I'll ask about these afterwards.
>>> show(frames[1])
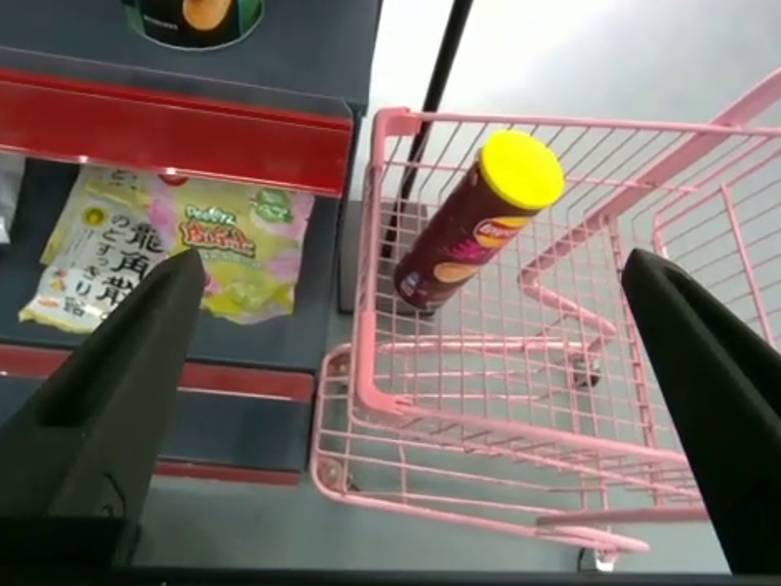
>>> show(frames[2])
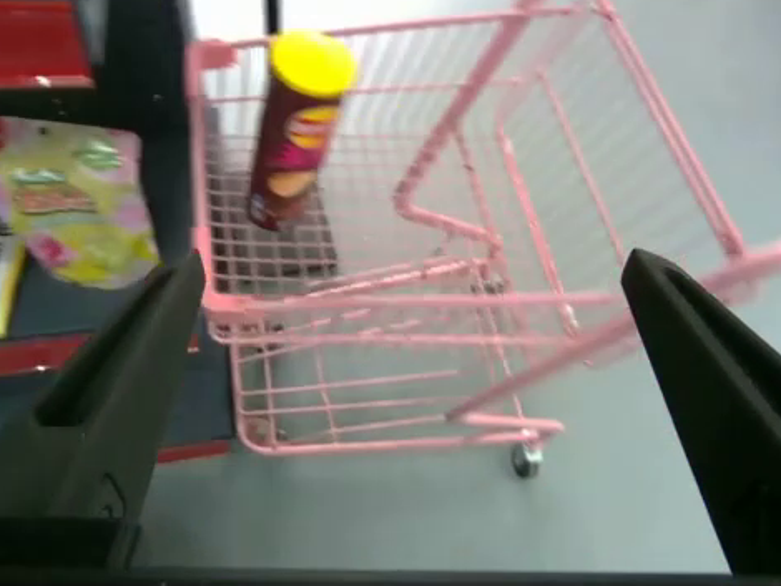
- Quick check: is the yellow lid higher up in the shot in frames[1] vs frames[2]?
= no
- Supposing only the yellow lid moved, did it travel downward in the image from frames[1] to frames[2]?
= no
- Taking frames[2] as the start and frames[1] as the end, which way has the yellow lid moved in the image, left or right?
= right
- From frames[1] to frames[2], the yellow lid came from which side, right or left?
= right
